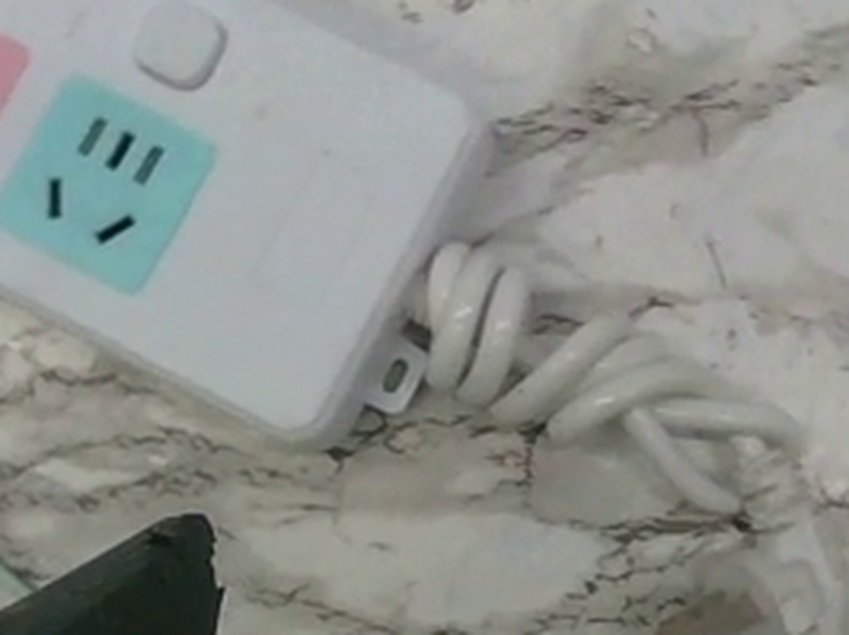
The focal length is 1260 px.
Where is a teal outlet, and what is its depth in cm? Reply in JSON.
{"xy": [106, 177], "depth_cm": 24.3}
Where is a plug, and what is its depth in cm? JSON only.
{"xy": [767, 614], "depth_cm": 24.8}
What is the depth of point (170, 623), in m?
0.133
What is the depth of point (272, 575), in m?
0.268
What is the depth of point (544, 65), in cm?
28.0
